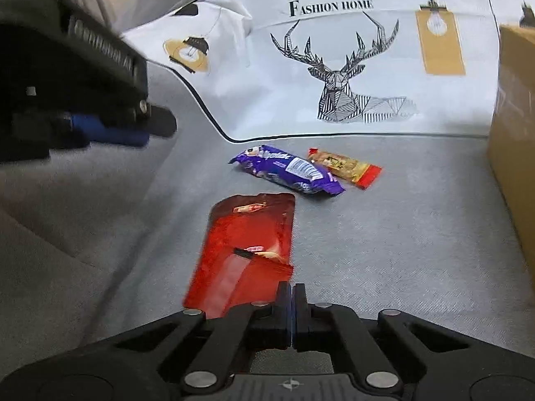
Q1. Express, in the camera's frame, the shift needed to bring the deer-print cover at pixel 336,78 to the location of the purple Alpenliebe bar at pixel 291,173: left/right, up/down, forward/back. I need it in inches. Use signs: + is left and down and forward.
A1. +2.4, +6.1, -5.3

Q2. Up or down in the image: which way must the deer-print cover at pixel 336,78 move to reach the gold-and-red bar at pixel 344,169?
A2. down

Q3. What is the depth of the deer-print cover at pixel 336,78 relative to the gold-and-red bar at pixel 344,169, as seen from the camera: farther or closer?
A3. farther

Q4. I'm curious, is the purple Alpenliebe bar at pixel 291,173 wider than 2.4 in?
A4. nope

